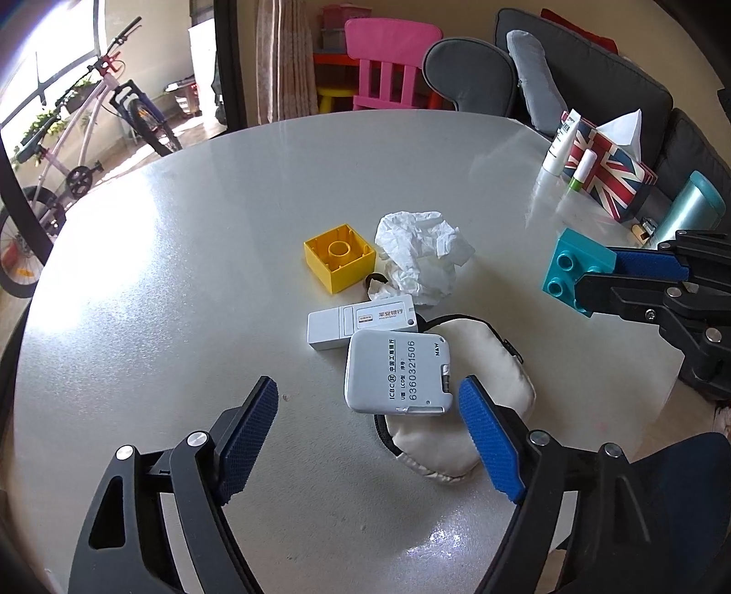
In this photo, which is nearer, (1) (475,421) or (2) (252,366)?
(1) (475,421)

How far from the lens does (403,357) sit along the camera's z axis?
0.412ft

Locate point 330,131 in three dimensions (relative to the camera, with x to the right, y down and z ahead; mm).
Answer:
(-51, -233, 311)

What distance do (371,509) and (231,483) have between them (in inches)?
2.98

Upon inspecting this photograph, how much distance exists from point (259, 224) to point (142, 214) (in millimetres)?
158

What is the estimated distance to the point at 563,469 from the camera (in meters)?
0.05

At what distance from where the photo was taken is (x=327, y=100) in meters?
1.05

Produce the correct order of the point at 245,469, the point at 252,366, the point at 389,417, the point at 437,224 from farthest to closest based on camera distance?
the point at 437,224, the point at 252,366, the point at 389,417, the point at 245,469

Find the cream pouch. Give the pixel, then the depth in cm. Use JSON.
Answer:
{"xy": [457, 439], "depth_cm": 11.2}

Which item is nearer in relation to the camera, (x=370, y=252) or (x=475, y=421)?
(x=475, y=421)

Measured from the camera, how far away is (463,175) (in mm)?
267

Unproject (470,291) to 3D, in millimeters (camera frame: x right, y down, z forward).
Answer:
(68, -13, 180)

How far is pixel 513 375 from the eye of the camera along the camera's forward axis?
5.13 inches

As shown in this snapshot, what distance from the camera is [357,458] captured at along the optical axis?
121mm

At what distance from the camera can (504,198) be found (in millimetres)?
250

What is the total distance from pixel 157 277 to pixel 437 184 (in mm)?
263

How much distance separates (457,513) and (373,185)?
255 millimetres

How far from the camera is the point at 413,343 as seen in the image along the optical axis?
13.0cm
